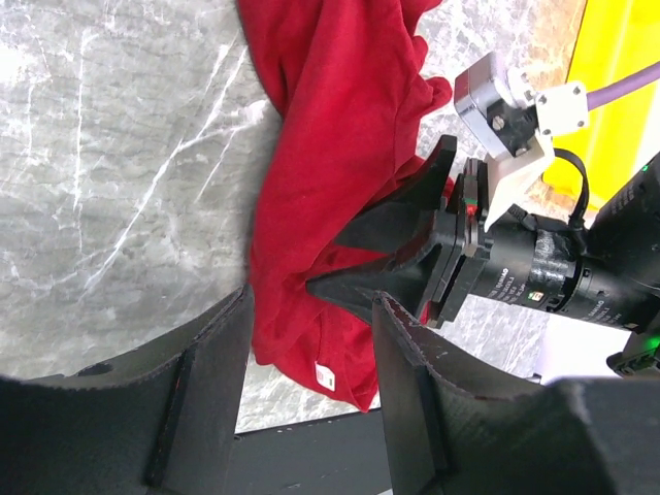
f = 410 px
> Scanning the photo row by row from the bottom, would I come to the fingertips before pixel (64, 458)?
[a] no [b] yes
[a] no
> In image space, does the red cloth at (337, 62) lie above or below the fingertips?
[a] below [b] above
[b] above
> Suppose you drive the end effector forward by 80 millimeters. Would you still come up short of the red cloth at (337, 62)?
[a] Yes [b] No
[a] Yes
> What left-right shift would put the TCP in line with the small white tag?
Right: 1 millimeter.
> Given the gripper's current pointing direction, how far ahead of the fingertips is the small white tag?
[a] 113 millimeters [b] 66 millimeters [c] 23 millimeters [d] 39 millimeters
[b] 66 millimeters
